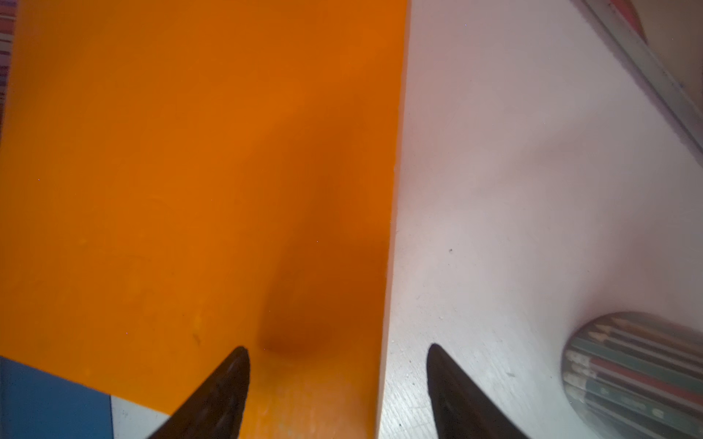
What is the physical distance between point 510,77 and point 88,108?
28.7cm

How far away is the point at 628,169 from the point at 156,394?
0.32 meters

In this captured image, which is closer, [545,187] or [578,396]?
[578,396]

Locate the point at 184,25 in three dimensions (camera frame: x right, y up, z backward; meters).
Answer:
(-0.079, 0.091, -0.123)

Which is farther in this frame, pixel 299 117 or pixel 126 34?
pixel 126 34

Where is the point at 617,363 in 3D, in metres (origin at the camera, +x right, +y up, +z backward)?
(0.154, -0.074, -0.136)

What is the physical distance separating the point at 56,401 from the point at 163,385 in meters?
0.24

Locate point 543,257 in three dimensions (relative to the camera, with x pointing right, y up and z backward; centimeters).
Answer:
(15.2, -2.7, -18.4)

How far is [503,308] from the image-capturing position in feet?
0.62

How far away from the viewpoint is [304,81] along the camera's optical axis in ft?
0.36

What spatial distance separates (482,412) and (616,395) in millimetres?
136

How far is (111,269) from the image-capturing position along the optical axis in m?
0.13

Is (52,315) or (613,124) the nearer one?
(52,315)

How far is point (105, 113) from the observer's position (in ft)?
0.43

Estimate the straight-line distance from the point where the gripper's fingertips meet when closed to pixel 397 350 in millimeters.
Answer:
129

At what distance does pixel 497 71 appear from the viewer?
0.661 feet

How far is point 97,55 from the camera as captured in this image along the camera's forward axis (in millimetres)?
135

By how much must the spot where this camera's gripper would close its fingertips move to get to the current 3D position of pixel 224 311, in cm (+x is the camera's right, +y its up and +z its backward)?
(-5.5, 1.0, -2.1)

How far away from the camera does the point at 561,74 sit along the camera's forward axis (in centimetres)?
19.1

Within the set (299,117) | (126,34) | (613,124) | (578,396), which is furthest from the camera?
(613,124)

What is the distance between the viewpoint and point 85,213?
0.431 ft

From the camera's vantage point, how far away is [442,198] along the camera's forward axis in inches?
8.03

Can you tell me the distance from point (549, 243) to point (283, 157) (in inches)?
7.89

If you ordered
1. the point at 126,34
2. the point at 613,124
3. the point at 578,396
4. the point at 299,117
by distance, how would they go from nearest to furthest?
1. the point at 299,117
2. the point at 126,34
3. the point at 578,396
4. the point at 613,124

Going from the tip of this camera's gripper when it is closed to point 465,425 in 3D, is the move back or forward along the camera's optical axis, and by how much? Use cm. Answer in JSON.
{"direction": "back", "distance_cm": 2.7}

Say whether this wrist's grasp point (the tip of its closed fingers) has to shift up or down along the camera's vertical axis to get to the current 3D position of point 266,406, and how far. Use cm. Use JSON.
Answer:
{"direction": "down", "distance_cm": 2.8}

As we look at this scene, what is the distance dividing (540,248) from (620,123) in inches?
3.99
